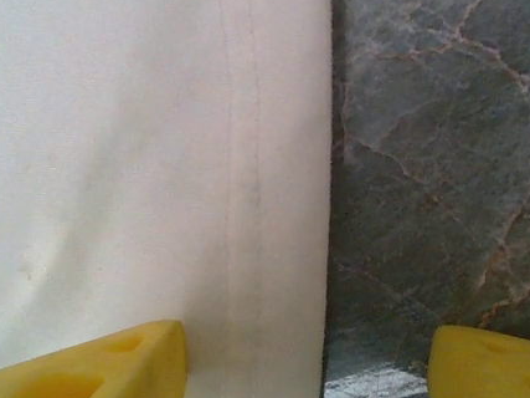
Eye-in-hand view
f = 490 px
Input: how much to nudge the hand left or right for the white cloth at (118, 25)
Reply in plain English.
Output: 3.8 centimetres to the left.
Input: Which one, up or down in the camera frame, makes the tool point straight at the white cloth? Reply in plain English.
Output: Shift up.
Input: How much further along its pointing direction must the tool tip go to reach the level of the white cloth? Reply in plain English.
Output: 2.8 centimetres along the approach axis.
